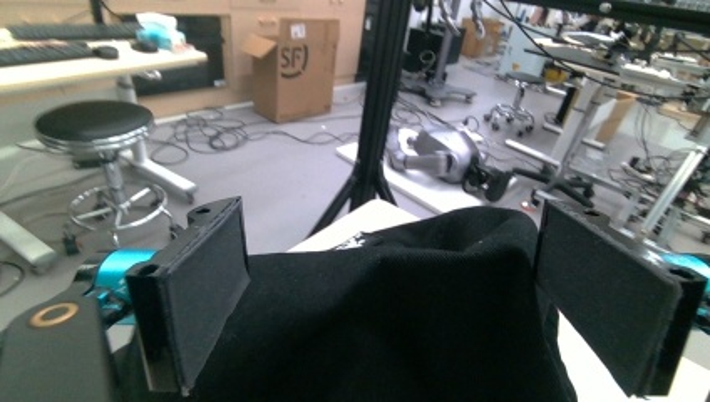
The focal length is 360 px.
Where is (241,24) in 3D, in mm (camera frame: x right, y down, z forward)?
(-728, -1143, 2355)

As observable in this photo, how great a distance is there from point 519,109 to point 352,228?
289.1 centimetres

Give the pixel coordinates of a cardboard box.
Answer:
(293, 67)

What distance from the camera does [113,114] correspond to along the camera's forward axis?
117.7 centimetres

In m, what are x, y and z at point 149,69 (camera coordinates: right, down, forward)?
(-0.672, -0.429, 1.189)

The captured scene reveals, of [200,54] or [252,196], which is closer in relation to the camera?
[200,54]

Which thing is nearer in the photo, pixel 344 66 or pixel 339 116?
pixel 339 116

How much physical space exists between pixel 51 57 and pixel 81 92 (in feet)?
1.816

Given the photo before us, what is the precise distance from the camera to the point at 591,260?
78 mm

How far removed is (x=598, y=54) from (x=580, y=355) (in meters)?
1.809

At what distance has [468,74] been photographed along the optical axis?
4356mm

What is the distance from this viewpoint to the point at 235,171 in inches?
73.27

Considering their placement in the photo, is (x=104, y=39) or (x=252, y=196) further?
(x=252, y=196)

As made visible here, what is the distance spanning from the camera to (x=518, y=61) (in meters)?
3.309

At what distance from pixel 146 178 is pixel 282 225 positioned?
0.669m

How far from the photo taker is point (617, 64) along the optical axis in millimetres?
1563

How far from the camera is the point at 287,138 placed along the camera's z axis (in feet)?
7.463

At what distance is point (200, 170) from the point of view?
1.835m
